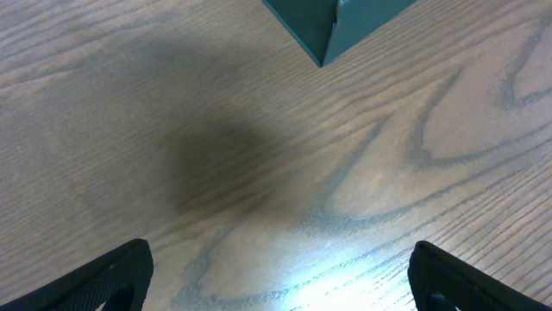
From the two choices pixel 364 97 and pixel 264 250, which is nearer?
pixel 264 250

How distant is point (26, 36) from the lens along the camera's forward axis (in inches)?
9.83

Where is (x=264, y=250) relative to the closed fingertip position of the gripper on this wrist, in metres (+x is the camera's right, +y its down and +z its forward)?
(-0.010, 0.037, 0.116)

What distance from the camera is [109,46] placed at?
248mm

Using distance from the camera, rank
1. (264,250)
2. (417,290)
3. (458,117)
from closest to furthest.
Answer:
1. (417,290)
2. (264,250)
3. (458,117)

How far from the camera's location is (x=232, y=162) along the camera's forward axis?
8.87 inches

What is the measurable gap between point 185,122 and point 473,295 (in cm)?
21.6

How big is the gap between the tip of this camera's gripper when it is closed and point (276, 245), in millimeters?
122

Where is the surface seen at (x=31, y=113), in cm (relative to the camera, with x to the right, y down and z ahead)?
(-20.9, -3.6, 23.4)

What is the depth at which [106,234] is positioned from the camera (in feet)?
0.70

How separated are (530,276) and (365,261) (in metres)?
0.12

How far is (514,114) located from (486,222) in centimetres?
9.6

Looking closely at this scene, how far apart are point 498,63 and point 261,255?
0.857ft

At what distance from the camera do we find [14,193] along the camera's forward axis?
22.0 cm

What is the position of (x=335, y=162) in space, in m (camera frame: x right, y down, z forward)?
(0.046, 0.005, 0.226)

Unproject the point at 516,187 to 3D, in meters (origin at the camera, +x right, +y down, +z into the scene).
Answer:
(0.191, 0.024, 0.222)

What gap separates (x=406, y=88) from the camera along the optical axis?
239 millimetres

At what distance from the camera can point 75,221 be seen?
21.5 centimetres

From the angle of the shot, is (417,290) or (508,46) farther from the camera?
(508,46)

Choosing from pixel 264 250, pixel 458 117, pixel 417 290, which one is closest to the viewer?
pixel 417 290

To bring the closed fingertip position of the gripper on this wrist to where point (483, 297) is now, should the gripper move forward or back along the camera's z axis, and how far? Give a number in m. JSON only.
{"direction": "back", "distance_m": 0.033}

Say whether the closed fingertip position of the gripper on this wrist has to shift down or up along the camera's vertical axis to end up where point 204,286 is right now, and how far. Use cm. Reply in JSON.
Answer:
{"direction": "down", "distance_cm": 6.2}

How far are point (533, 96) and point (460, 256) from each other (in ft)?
0.50

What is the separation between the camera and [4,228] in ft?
0.70

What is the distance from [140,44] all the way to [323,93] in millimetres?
168

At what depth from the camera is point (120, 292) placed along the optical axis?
8.0cm
